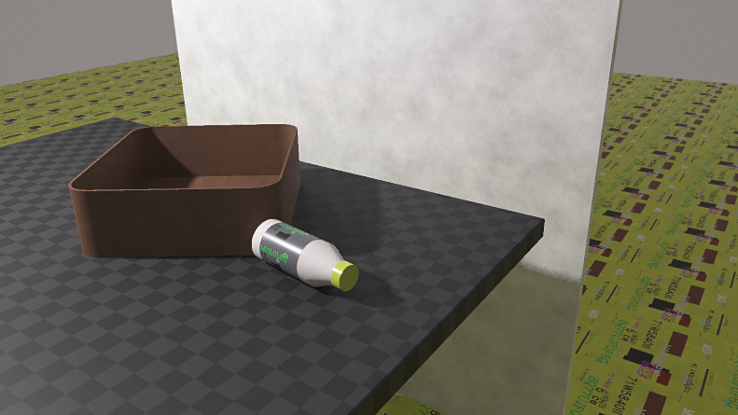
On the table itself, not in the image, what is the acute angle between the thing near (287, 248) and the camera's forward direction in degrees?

47°

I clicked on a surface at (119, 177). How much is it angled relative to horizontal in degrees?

90°

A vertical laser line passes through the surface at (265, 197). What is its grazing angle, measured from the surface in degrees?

0°

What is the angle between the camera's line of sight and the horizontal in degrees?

24°

